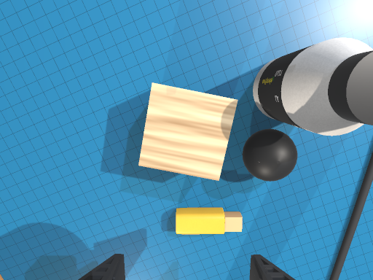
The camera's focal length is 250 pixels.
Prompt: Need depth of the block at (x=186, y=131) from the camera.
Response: 15.3 centimeters.

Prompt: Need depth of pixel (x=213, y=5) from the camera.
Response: 18.7 centimeters.

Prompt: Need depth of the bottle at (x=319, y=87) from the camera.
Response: 11.3 centimeters.

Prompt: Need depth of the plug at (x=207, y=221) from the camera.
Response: 20.2 centimeters.

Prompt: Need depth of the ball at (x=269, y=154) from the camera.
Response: 17.0 centimeters.

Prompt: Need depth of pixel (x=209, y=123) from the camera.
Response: 15.2 centimeters.

